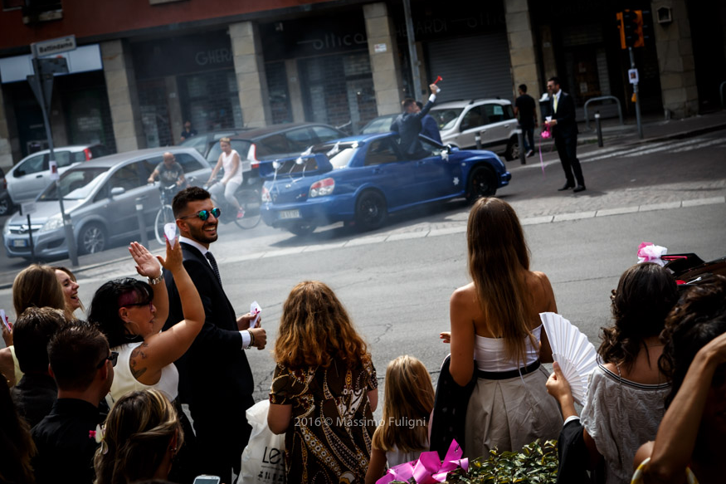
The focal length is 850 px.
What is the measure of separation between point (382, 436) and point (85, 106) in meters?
31.7

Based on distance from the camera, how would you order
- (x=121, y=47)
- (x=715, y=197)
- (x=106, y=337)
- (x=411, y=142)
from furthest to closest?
(x=121, y=47) > (x=411, y=142) > (x=715, y=197) > (x=106, y=337)

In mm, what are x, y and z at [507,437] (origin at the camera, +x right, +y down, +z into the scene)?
(651, 879, 3826)

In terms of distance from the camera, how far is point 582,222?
12675mm

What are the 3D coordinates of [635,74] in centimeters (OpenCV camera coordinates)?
(705, -433, 2191)

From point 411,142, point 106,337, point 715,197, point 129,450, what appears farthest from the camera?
point 411,142

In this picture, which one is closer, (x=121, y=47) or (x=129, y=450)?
(x=129, y=450)

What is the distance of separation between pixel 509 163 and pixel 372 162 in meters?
8.66

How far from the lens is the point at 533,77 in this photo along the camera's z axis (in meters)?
28.5

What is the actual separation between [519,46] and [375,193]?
15.9 metres

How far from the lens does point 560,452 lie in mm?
3136

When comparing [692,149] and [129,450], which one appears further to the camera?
[692,149]

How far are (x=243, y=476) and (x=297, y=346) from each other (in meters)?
0.79

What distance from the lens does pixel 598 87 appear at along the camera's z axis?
107 feet

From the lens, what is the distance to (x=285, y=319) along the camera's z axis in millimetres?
4085

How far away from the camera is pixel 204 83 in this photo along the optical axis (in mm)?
32814

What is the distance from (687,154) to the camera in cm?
1808

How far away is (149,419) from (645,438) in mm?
1766

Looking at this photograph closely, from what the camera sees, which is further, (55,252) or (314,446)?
(55,252)

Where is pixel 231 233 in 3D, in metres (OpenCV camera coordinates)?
(-2.63, -0.17, 16.98)

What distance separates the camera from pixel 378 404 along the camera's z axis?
21.1 feet

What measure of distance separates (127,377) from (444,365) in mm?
1514

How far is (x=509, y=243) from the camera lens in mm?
3879
